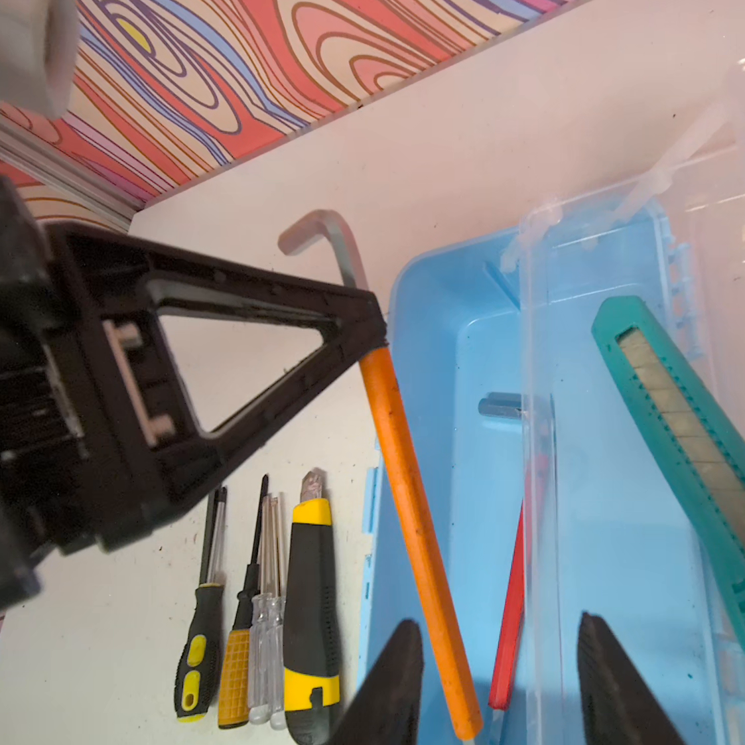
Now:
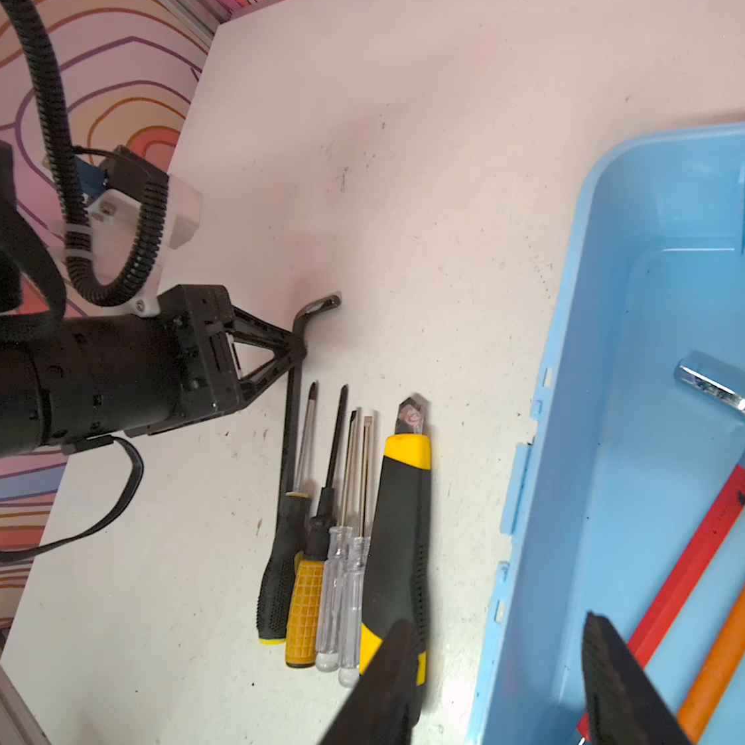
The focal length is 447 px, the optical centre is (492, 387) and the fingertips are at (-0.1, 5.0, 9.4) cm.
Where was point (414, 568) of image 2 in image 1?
[322, 606]
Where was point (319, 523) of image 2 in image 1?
[245, 596]
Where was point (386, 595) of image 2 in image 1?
[300, 634]
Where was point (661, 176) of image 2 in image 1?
[448, 276]
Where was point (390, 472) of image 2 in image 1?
[297, 535]
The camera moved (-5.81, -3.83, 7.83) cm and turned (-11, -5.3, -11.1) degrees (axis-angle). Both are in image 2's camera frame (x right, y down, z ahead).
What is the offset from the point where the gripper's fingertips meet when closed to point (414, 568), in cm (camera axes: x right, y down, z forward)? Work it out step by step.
In image 1: (322, 606)
Lens distortion: small
Without the rotation = (322, 606) rotated by (11, 5.3, 11.1) degrees = (350, 474)
Parallax in y = 474 − 568 = -94 px
Pixels from centre = 474 − 387 = 87 px
Depth = (focal length × move down − pixels from centre × move ahead) ÷ parallax = (447 × (-3.83) − 87 × 7.83) ÷ (-94) = (-1712.01 − 681.21) ÷ (-94) = -2393.22 ÷ (-94) = 25.5 cm
Right of the camera ≈ -4.4 cm
Down from the camera ≈ 9.6 cm
From the fingertips = (right, down, depth) − fingertips = (-4.4, 9.6, 25.5) − (-0.1, 5.0, 9.4) = (-4.3, 4.6, 16.1) cm
Would closing now pinch that exact spot? no
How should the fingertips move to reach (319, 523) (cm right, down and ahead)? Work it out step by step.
In image 1: (245, 596)
Lens distortion: small, but non-square pixels can throw off triangulation
Depth ≈ 28.4 cm
Right of the camera ≈ -11.0 cm
Down from the camera ≈ 8.1 cm
From the fingertips = (right, down, depth) − fingertips = (-11.0, 8.1, 28.4) − (-0.1, 5.0, 9.4) = (-10.9, 3.1, 19.0) cm
Would closing now pinch that exact spot? no
